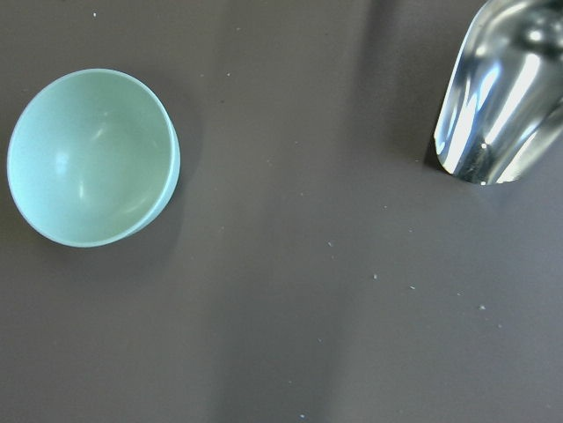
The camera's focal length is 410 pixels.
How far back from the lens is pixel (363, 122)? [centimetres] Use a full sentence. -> In camera coordinates, pixel (363, 122) has a depth of 34.1 centimetres.
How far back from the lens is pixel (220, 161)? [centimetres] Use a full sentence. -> In camera coordinates, pixel (220, 161) has a depth of 35.4 centimetres.
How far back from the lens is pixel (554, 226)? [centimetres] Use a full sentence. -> In camera coordinates, pixel (554, 226) has a depth of 31.3 centimetres.
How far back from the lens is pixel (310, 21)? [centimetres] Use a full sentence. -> In camera coordinates, pixel (310, 21) has a depth of 35.7 centimetres.
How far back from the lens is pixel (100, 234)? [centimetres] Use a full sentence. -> In camera coordinates, pixel (100, 234) has a depth of 32.1 centimetres.
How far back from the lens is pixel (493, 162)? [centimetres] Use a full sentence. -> In camera coordinates, pixel (493, 162) has a depth of 31.3 centimetres.
